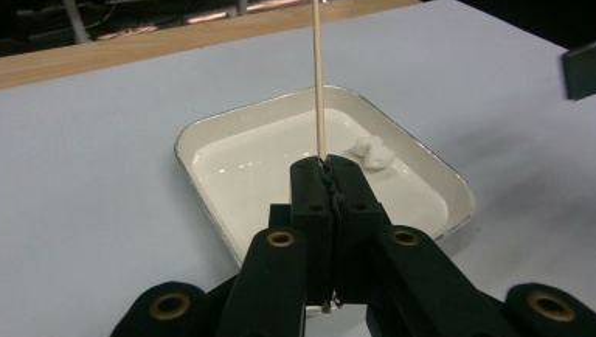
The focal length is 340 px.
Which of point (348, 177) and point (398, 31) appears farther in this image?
point (398, 31)

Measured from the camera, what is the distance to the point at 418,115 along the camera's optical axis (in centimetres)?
29.4

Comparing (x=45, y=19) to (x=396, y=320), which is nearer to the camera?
(x=396, y=320)

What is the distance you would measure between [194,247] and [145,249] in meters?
0.027

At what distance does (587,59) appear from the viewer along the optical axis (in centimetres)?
16.6

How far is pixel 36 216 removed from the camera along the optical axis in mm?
189

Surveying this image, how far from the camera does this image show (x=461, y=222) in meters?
0.193

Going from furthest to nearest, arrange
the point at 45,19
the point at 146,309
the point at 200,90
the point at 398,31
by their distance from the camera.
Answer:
the point at 45,19
the point at 398,31
the point at 200,90
the point at 146,309

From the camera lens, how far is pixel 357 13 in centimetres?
47.3

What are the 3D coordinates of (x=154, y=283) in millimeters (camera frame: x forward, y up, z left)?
(169, -59, 74)

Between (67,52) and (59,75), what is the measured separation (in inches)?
1.75

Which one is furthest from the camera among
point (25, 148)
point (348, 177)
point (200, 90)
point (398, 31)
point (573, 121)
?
point (398, 31)

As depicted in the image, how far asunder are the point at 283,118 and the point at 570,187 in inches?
8.66

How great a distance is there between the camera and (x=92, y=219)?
0.627ft

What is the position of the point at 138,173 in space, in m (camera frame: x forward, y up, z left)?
(0.219, -0.003, 0.105)

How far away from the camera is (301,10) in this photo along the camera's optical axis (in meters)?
0.466

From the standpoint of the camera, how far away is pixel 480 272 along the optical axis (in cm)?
19.3

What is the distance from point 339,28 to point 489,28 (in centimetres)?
20.8

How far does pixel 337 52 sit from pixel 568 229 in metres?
0.253

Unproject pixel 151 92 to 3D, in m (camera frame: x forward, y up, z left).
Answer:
(0.280, 0.064, 0.123)

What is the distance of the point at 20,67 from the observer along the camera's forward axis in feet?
1.036

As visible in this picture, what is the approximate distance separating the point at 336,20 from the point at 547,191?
0.321 meters

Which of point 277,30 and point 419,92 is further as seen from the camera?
point 277,30
